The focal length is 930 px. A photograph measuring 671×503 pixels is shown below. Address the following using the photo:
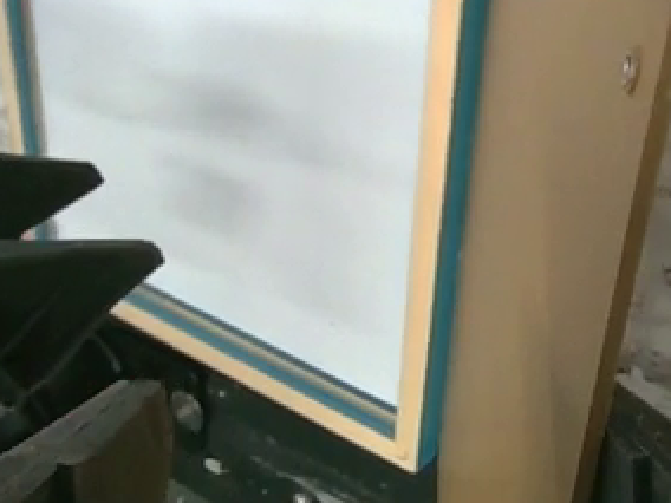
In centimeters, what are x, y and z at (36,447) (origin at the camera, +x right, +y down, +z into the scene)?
(-3.5, 2.3, 11.1)

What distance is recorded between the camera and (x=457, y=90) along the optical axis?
39.3 centimetres

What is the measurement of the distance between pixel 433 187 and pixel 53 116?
312 mm

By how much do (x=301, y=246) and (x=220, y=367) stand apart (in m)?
0.108

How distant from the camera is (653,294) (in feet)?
1.259

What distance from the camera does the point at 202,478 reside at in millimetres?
659

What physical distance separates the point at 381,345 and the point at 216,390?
0.158 metres

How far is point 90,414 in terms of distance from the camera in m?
0.129

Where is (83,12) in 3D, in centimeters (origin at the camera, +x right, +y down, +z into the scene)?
(-14.8, -14.1, 56.4)

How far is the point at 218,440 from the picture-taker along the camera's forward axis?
2.063ft

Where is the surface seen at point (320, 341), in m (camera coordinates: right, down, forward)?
(-0.008, 0.051, 0.529)

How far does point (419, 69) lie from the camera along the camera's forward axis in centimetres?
42.2

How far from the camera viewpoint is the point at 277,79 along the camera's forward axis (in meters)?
0.481

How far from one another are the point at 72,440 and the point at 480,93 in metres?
0.308

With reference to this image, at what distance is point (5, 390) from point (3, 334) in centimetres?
2.2

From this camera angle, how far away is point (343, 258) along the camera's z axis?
0.495 meters

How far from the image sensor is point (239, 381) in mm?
593
